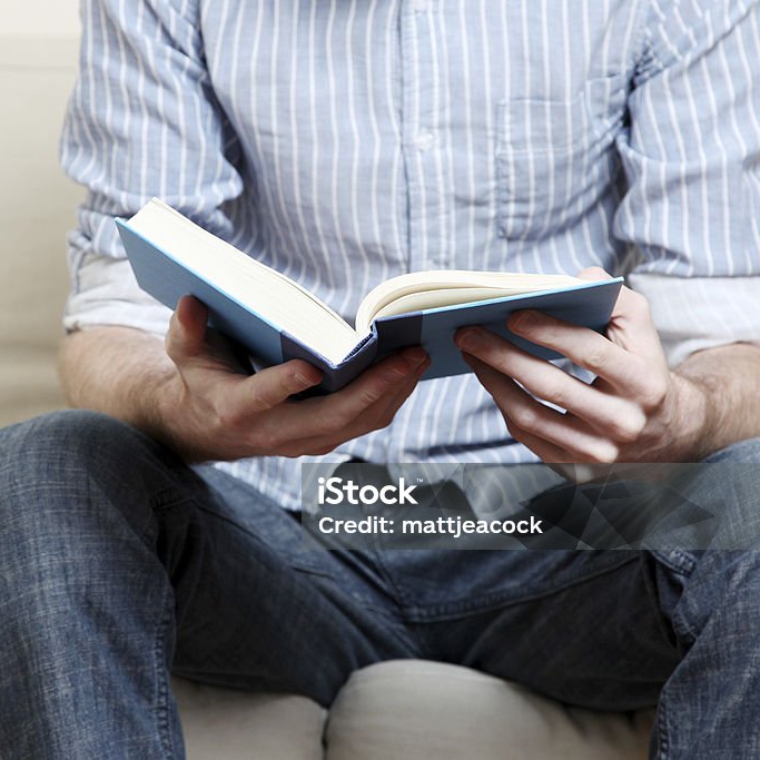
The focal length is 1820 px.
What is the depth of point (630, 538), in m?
1.135
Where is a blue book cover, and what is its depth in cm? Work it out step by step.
Pixel: (383, 328)
Endpoints: (140, 284), (602, 328)
Size in the image = sqrt((602 - 140)^2 + (328 - 284)^2) = 464 px
Actual size ≈ 25.0 cm
Distance from the camera = focal length * actual size / size in the image = 1820 * 25.0 / 464 = 98.1 cm
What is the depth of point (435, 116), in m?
1.333
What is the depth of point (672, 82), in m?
1.316
